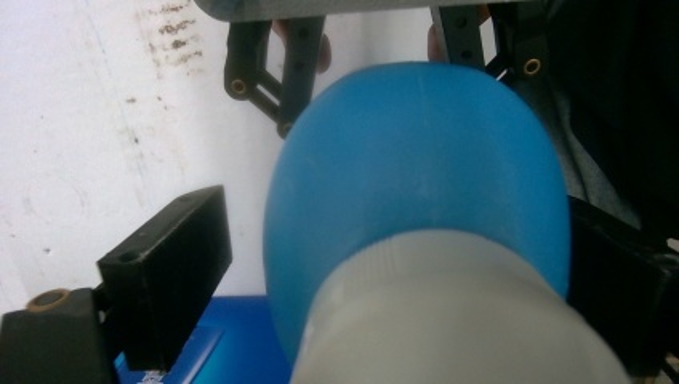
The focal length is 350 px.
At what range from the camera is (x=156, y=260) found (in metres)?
0.070

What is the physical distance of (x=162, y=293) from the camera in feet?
0.236

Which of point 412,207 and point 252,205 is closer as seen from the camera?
point 412,207

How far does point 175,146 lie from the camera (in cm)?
28.2

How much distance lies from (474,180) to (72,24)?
0.320 metres

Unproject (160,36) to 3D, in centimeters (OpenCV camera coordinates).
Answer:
(-13.2, -11.6, 25.5)

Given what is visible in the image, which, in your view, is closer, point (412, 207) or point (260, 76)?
point (412, 207)

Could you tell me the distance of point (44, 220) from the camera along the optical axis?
1.019 ft

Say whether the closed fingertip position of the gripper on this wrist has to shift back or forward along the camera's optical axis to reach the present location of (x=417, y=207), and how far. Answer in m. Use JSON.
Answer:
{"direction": "back", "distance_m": 0.053}

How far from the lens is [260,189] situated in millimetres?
290

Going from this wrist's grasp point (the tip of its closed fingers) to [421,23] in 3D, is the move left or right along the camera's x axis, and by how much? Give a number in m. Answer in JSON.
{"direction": "right", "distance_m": 0.048}

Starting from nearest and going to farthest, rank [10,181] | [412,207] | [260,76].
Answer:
[412,207], [260,76], [10,181]

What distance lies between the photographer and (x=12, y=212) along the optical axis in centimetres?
31.0

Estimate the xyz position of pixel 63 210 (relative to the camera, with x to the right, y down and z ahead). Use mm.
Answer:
(-246, 16, 306)

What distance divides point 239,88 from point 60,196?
283 millimetres

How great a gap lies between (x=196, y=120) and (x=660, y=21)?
14.34 inches

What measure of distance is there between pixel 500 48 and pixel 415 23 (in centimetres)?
14.5

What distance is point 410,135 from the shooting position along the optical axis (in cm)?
6.3

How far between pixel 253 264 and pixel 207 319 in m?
0.058

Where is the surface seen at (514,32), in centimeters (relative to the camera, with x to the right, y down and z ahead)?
(5.1, -4.6, 10.0)

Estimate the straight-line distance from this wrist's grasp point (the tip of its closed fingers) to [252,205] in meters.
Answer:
0.199

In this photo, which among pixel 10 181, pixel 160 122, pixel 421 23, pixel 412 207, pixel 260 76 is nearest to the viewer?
pixel 412 207

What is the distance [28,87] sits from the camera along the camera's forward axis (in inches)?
10.73

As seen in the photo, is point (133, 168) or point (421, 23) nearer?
point (421, 23)

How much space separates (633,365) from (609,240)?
0.91 inches

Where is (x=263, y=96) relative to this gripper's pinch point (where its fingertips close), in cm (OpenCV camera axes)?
(-3.6, -4.1, 0.9)

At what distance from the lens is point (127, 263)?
0.065m
